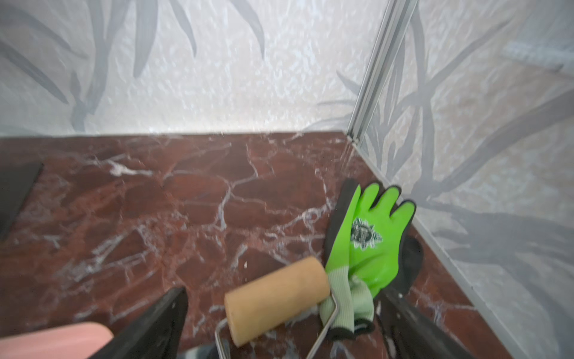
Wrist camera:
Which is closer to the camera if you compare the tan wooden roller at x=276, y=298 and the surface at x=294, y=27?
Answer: the tan wooden roller at x=276, y=298
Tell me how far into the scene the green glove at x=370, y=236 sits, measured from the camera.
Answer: about 25.6cm
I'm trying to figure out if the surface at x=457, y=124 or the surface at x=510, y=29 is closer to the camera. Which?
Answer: the surface at x=510, y=29
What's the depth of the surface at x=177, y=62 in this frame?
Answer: about 36.9cm
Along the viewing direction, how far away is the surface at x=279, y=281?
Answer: about 18.7cm
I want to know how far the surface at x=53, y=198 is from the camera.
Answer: about 27.3cm
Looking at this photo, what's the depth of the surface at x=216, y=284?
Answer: about 21.6cm
